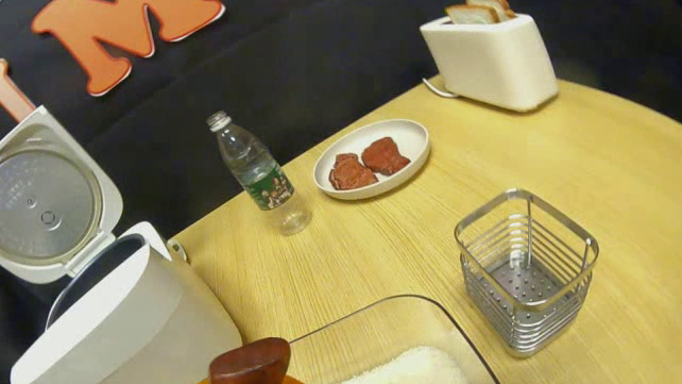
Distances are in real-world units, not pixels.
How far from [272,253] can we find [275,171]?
0.141 metres

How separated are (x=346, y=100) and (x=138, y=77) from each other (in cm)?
48.1

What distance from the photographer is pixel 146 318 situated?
22.1cm

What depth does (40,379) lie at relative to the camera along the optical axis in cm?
15.9

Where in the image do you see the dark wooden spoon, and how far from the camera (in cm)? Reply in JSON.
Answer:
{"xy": [248, 373], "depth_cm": 8.9}

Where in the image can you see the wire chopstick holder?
[527, 267]

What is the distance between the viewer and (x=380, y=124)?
62.7cm

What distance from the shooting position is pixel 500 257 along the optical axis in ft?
1.006

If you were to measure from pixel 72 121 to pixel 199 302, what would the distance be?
649 millimetres

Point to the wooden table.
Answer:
(630,155)

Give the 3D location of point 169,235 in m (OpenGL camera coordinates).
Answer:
(-0.443, -0.126, -0.803)

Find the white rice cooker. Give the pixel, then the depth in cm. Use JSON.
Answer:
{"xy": [133, 340], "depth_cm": 21.2}

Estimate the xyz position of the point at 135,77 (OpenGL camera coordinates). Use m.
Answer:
(-0.424, 0.303, -0.613)

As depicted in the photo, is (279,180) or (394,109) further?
(394,109)

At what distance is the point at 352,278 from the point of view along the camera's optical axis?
38.8 centimetres

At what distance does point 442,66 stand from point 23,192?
736 mm

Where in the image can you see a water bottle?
(258, 176)

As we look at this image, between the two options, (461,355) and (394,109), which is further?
(394,109)

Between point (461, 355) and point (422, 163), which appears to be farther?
point (422, 163)

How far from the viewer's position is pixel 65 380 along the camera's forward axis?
17.4 cm

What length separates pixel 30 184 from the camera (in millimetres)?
333

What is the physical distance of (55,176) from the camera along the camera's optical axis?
360 millimetres
